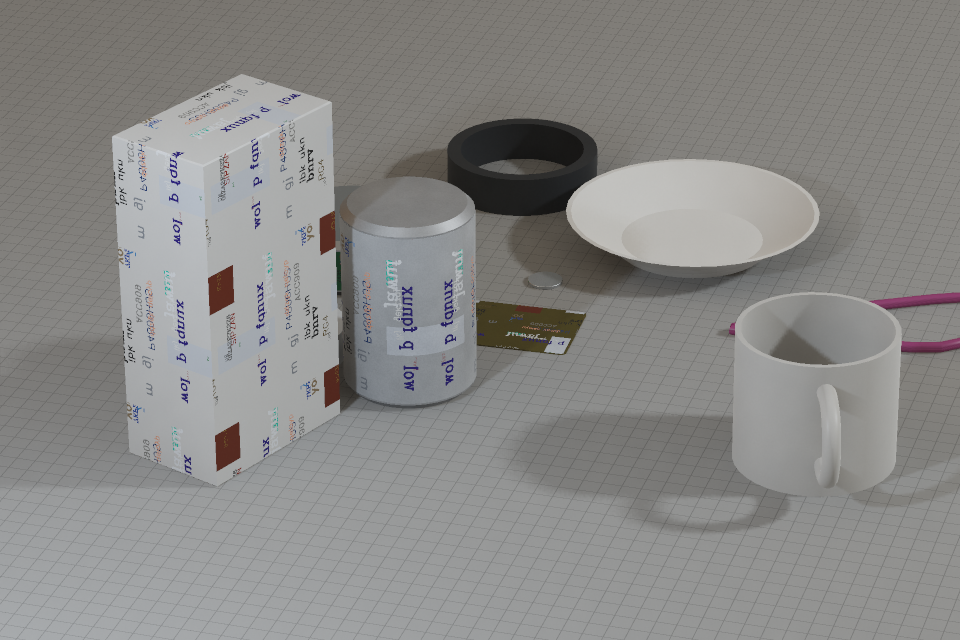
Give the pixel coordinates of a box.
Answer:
(228, 276)

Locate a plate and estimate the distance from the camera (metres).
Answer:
(692, 216), 2.317 metres

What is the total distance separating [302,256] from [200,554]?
0.175m

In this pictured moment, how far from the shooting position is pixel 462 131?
7.820 feet

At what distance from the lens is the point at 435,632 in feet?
6.229

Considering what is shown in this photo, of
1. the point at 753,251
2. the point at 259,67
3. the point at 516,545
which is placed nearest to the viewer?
the point at 516,545

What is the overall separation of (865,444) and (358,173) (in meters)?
0.493

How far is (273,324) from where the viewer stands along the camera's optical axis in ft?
6.664

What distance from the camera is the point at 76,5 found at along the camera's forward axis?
2.638 meters

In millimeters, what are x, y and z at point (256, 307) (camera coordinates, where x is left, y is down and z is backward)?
(118, -7, -2015)

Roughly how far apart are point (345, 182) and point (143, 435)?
0.367 m

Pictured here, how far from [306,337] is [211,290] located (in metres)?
0.093

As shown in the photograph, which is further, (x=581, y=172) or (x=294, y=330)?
(x=581, y=172)

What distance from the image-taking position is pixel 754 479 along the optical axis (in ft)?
6.662

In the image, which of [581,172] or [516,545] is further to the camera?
[581,172]

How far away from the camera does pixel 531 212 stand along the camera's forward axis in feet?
7.639

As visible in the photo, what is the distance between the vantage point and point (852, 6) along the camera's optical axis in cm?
262.5

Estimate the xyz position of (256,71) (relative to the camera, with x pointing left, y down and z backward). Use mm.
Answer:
(148, -164, -2532)

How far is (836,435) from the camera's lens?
1.963 metres
